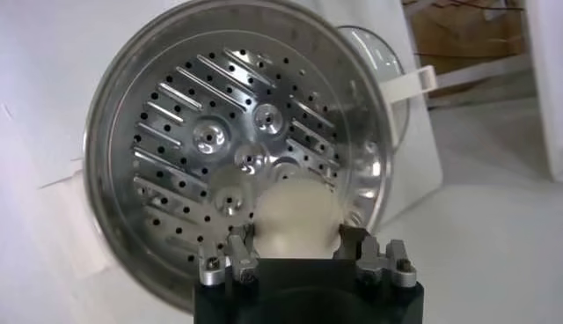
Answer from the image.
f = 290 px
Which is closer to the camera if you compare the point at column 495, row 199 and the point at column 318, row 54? That's the point at column 318, row 54.
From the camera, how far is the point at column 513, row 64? 108.1 cm or so.
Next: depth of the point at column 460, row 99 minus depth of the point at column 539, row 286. 96.2 cm farther.
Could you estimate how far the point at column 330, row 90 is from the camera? Around 37.6 cm.
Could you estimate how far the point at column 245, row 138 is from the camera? Maybe 34.0 cm.
